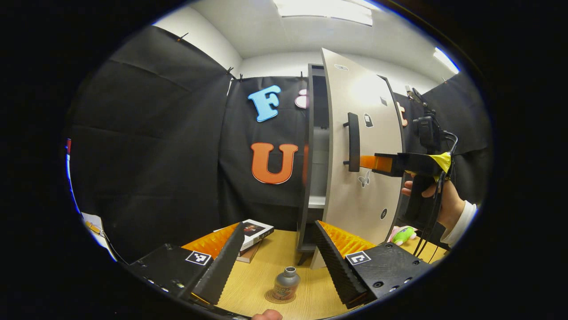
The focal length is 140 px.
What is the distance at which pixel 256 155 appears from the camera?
3.109ft

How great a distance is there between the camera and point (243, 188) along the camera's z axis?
36.15 inches

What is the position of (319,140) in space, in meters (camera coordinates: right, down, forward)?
(0.196, -0.120, 0.731)

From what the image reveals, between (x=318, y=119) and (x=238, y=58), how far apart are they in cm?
214.4

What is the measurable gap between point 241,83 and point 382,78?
1139 mm

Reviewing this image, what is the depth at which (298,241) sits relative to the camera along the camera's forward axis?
1.452ft

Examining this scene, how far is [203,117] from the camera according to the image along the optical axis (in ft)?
2.65

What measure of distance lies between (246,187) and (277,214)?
28.6cm

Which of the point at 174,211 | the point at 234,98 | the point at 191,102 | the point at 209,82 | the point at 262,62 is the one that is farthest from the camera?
the point at 262,62

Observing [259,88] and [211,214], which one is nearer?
[211,214]

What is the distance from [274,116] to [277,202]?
703 mm

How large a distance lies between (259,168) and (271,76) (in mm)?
987

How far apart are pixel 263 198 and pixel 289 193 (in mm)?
177

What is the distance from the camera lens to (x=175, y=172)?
0.65 m

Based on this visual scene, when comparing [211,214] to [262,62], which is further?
[262,62]

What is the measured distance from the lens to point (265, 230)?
59.6 centimetres

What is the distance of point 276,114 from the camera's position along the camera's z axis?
1.03 meters

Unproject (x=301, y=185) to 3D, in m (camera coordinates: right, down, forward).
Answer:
(0.117, 0.176, 0.876)

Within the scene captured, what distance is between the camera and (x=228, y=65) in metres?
1.53

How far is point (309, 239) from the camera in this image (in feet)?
1.62

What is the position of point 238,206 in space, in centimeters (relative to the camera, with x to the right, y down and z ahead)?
(-31.7, 37.6, 93.1)

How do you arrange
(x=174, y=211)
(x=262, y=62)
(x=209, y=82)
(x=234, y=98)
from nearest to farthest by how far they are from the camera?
(x=174, y=211) → (x=209, y=82) → (x=234, y=98) → (x=262, y=62)

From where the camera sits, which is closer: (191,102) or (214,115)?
(191,102)
